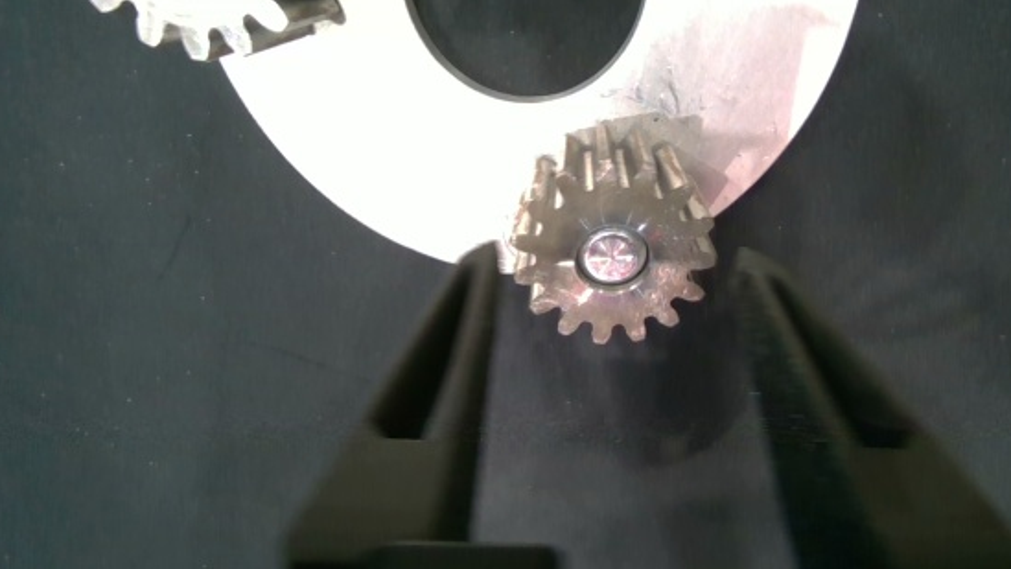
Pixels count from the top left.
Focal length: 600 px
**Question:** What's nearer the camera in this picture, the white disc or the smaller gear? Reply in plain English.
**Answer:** The nearer one is the smaller gear.

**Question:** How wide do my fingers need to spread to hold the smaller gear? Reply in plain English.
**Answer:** About 3.7 cm.

